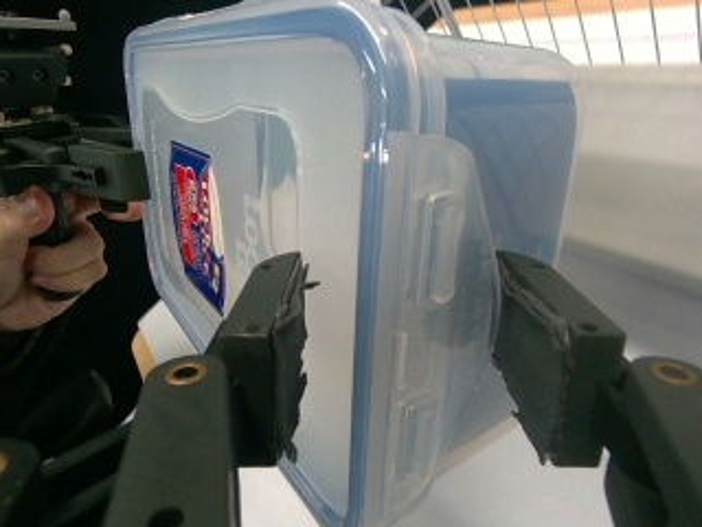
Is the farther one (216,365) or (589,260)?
(589,260)

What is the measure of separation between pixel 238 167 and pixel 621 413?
0.456 feet

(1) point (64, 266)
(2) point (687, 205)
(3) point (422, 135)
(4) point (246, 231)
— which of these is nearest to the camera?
(3) point (422, 135)

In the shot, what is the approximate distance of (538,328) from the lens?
0.08 metres

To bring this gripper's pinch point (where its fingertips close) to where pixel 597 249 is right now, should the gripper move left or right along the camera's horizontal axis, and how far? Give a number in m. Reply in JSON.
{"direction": "right", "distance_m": 0.127}

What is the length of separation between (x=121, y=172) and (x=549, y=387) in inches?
8.17

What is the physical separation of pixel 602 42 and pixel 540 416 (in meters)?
0.40

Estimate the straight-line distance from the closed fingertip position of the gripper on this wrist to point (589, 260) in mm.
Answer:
207

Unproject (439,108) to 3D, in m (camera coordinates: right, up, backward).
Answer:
(0.015, 0.027, -0.082)

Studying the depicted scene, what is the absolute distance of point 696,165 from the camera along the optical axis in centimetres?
25.8

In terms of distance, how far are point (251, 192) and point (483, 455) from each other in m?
0.18

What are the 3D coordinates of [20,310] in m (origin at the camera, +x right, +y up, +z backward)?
(-0.212, -0.030, -0.307)

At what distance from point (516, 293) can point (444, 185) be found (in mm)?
24

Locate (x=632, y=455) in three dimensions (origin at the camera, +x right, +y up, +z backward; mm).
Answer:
(38, -26, -63)

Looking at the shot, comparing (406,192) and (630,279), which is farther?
(630,279)

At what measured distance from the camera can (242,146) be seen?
0.16m

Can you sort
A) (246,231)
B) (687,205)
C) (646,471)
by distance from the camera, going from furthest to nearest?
(687,205) → (246,231) → (646,471)

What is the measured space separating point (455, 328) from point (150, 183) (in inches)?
7.93

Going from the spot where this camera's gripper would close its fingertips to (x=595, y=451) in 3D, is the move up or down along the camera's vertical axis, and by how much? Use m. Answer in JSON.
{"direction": "down", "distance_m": 0.023}

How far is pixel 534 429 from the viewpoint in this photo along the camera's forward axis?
0.08 metres

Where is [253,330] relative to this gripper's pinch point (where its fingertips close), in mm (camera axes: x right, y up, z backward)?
(-25, -4, 40)

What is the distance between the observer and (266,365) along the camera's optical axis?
0.235ft

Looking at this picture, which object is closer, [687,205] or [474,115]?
[474,115]

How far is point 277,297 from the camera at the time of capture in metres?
0.08

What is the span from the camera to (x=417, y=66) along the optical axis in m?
0.08

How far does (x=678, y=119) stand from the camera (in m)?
0.28

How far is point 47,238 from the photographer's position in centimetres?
28.3
